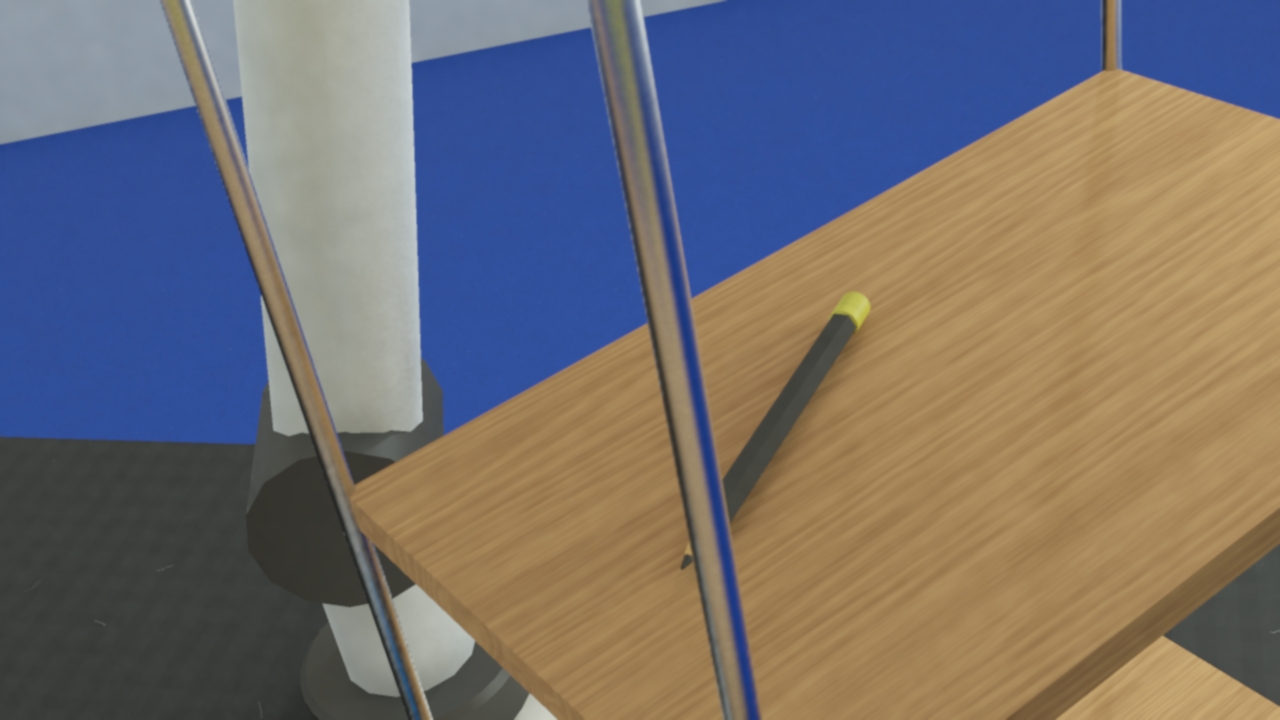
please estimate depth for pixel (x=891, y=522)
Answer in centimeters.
roughly 47.8 centimeters

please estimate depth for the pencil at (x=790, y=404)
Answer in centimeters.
roughly 51.7 centimeters

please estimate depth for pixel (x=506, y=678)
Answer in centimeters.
roughly 86.7 centimeters

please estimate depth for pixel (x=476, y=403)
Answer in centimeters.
roughly 247.7 centimeters

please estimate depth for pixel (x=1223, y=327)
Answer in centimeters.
roughly 53.0 centimeters

